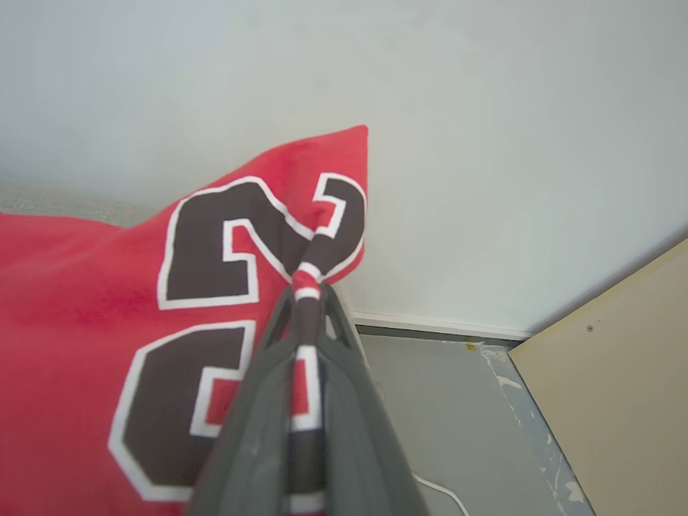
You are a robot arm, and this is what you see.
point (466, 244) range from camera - 53.3 centimetres
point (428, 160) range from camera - 42.1 centimetres
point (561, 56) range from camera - 37.7 centimetres
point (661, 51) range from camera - 38.5 centimetres
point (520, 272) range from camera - 61.4 centimetres
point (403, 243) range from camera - 50.3 centimetres
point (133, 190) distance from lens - 36.1 centimetres
